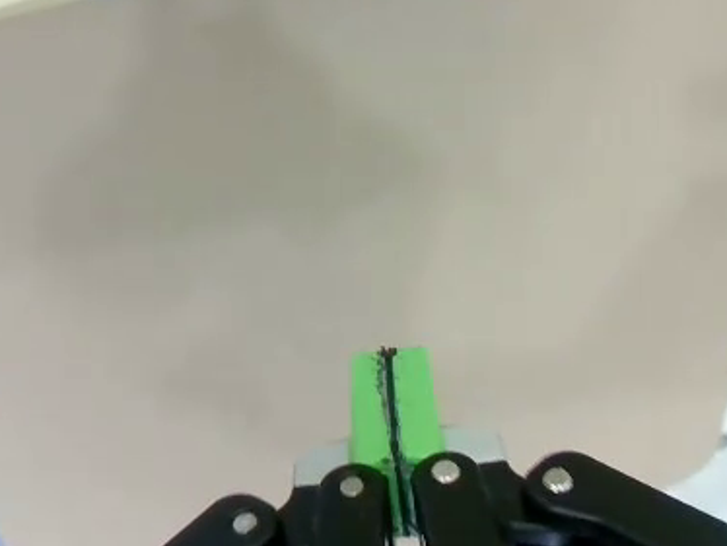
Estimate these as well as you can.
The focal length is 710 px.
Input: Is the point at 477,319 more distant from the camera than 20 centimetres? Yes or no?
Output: Yes
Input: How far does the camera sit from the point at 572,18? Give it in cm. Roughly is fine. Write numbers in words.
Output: Forty centimetres
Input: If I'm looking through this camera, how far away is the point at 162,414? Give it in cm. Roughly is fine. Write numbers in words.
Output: Forty-six centimetres
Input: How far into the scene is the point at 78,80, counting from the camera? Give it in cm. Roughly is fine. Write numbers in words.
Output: Thirty-six centimetres
